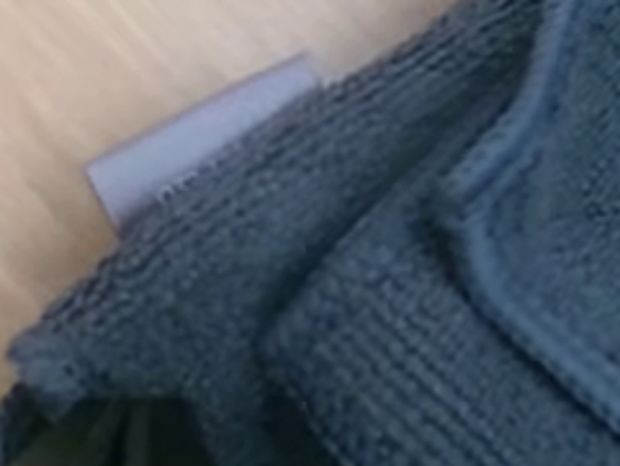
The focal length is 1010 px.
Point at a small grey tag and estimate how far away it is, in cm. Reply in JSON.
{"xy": [204, 135], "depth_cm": 13.5}
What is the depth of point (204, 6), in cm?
14.1
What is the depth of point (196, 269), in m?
0.12
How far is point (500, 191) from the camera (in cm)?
11.9
